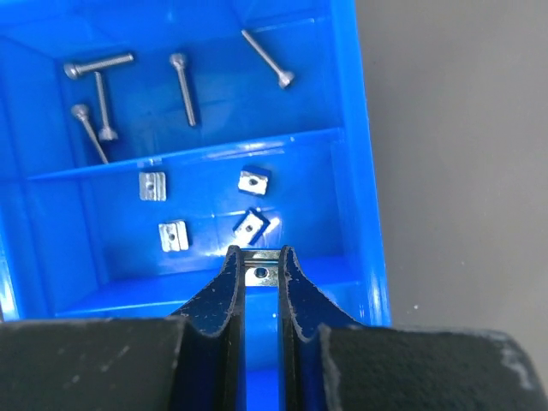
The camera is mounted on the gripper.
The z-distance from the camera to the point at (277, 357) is 25 cm.
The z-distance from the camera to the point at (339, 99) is 16 cm.
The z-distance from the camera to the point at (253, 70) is 23 cm.
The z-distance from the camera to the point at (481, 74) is 22 cm.
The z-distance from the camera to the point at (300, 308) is 8 cm.
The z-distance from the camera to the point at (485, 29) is 22 cm.
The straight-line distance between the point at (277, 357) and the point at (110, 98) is 23 cm.
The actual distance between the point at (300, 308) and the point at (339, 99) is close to 11 cm.
